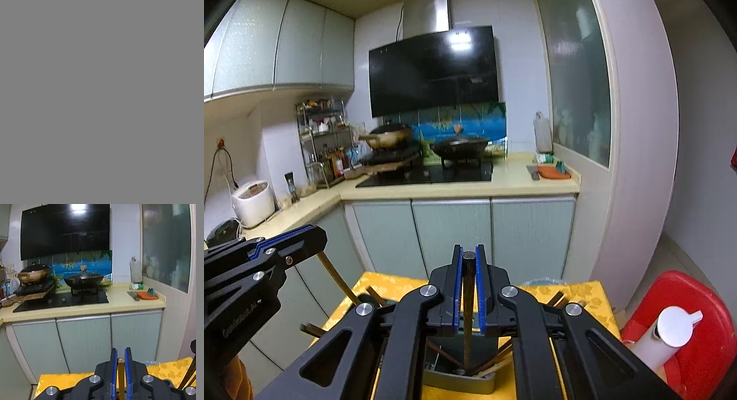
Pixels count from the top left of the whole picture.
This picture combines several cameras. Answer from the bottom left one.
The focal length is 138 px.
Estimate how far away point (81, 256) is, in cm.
120.5
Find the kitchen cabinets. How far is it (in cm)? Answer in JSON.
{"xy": [83, 345], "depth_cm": 96.0}
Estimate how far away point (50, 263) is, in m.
1.161
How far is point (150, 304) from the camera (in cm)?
93.2
